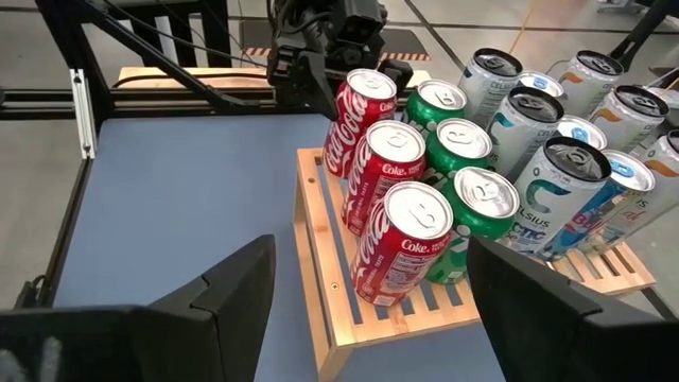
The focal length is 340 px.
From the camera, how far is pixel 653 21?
9.761 ft

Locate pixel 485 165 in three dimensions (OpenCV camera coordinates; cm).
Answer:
(13.2, -2.6, 31.9)

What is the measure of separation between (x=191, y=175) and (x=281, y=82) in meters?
0.300

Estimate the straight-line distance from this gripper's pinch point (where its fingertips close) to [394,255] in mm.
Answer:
156

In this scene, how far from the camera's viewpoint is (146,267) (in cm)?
49.1

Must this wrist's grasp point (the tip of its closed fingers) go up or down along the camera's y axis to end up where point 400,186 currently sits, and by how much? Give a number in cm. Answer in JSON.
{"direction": "up", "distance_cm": 2.4}

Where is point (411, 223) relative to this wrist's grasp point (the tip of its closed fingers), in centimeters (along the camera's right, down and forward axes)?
(3.9, 0.4, 14.6)

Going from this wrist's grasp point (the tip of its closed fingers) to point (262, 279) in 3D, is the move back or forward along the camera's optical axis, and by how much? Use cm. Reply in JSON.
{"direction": "back", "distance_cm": 2.1}

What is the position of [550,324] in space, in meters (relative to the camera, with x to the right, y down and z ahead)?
(0.041, 0.026, 0.068)

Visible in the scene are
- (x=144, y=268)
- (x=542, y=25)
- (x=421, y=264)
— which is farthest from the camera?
(x=542, y=25)

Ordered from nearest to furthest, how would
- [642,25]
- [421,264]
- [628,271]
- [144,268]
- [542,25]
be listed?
[421,264]
[628,271]
[144,268]
[642,25]
[542,25]

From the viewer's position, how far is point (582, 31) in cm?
373.8

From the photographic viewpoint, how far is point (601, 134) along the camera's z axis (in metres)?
0.345

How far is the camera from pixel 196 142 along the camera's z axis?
0.678 meters

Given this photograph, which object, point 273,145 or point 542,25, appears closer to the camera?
point 273,145

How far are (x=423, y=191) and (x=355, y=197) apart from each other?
84mm

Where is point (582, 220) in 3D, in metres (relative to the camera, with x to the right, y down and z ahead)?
(0.239, 0.027, 0.339)

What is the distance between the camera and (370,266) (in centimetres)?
28.9

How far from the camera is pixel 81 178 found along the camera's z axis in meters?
0.579

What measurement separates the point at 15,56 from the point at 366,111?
2696mm

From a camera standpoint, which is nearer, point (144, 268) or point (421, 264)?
point (421, 264)

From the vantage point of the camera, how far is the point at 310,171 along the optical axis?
43.6 centimetres

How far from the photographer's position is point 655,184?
0.328m

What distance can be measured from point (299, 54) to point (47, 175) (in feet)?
5.701

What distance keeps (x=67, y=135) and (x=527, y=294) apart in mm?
2214

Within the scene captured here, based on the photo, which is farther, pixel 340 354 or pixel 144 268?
pixel 144 268

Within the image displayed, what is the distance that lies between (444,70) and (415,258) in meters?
2.794
